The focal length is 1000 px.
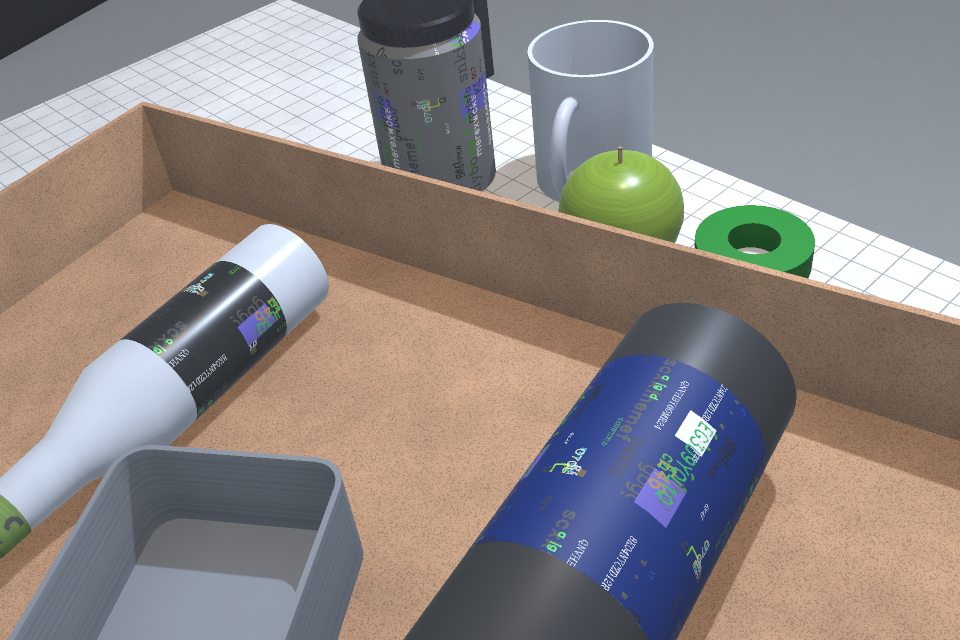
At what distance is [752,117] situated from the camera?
2354mm

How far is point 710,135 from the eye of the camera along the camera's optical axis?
231.2 centimetres

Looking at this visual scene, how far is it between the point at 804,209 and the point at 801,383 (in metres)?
0.174

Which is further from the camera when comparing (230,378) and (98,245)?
(98,245)

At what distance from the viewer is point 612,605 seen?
35.9cm

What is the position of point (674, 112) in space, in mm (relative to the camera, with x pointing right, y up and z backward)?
(470, 501, -2407)

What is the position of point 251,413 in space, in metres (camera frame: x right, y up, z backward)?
(-0.129, -0.053, -0.564)

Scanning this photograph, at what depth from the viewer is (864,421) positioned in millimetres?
514

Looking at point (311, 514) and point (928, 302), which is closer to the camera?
point (311, 514)

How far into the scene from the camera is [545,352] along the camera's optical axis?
1.896 feet

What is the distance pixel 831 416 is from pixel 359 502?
249mm

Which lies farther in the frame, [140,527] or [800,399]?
[800,399]

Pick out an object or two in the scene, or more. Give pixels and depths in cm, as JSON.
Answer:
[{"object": "bottle", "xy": [166, 371], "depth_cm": 52.1}]

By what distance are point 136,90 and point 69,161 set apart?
249 millimetres

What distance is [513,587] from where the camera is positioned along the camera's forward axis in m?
0.358

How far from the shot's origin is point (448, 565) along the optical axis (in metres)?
0.473

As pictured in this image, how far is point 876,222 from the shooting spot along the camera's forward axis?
2.004 meters

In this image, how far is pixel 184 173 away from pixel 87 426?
0.928 ft
